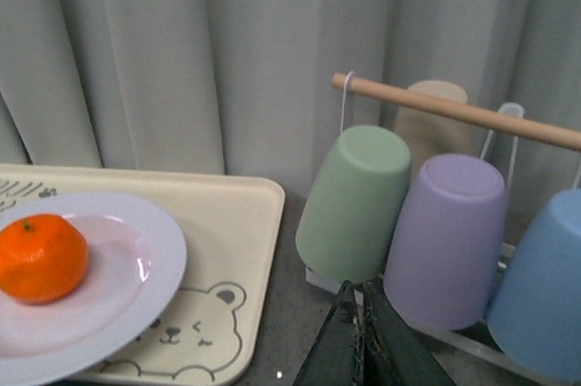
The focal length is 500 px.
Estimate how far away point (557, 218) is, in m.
0.281
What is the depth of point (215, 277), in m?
0.456
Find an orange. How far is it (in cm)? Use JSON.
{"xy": [39, 252], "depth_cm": 39.8}
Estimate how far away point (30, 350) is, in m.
0.385
